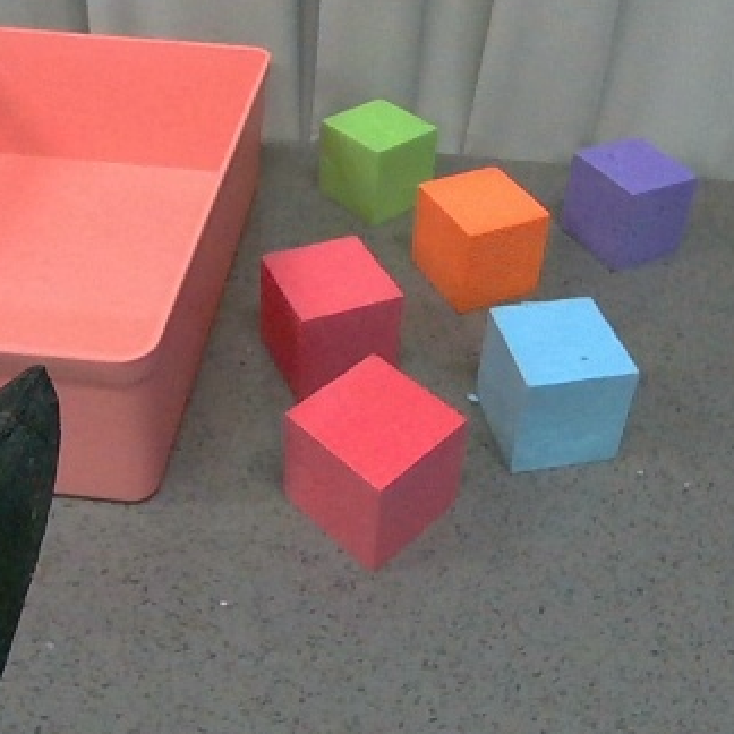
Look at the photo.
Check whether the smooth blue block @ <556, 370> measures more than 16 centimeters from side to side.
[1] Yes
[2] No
2

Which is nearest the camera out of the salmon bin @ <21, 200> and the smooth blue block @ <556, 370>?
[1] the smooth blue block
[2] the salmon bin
1

